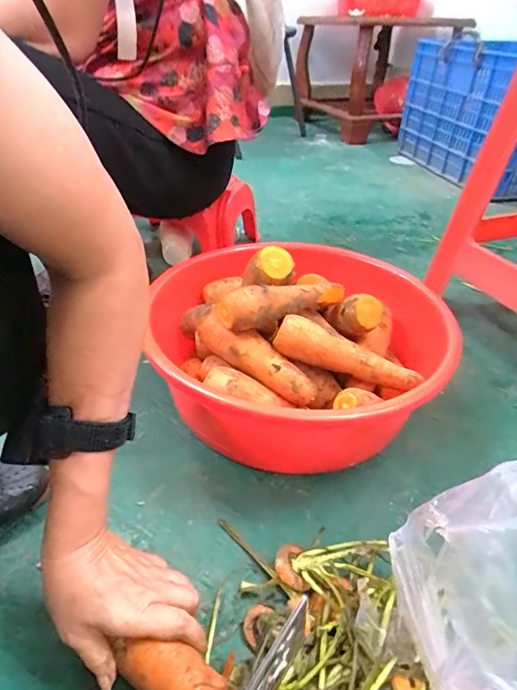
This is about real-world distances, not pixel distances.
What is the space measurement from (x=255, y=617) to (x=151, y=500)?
0.529 ft

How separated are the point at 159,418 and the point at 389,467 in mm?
294

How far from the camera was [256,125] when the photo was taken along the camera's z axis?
0.807 meters

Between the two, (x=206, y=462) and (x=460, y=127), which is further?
(x=460, y=127)

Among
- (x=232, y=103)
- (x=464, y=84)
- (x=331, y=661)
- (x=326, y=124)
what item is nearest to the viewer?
(x=331, y=661)

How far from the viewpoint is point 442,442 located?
0.551 meters

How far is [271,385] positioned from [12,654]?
32.0 cm

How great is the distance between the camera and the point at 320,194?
4.253 feet

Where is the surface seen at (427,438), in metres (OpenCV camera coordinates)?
(0.217, 0.120, 0.557)

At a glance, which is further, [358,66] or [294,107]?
[294,107]

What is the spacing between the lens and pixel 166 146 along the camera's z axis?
67.5 centimetres

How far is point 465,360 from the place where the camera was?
67.7cm

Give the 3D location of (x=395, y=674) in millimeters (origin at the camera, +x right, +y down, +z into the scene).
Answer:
(100, 240, 317)

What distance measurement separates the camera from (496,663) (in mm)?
217

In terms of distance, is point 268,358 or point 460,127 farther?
point 460,127

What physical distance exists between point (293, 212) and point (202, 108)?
565 mm

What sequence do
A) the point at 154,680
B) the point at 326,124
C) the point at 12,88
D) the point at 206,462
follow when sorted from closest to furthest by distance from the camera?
1. the point at 12,88
2. the point at 154,680
3. the point at 206,462
4. the point at 326,124

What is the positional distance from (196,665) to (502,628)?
0.686 ft

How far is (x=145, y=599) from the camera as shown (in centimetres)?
31.7

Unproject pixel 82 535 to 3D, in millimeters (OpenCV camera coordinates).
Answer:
(-124, 134, 306)

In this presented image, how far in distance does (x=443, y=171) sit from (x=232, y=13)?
3.544 feet

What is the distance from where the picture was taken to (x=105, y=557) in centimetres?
32.0

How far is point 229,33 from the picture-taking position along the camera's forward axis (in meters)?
0.631
